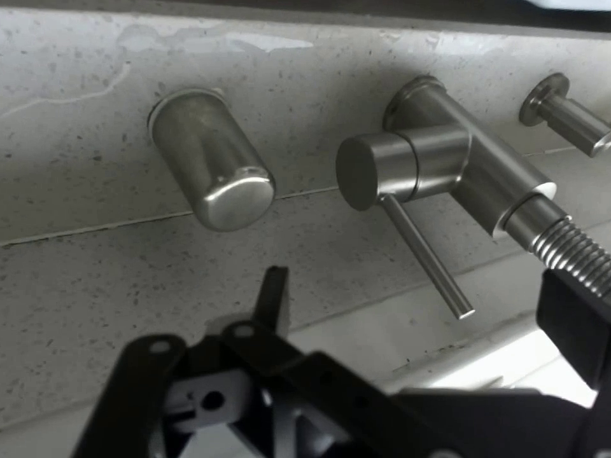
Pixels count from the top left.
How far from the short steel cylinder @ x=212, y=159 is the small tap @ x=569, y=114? 12.9 inches
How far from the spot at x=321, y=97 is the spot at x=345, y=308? 5.2 inches
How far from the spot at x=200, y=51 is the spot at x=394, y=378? 7.4 inches
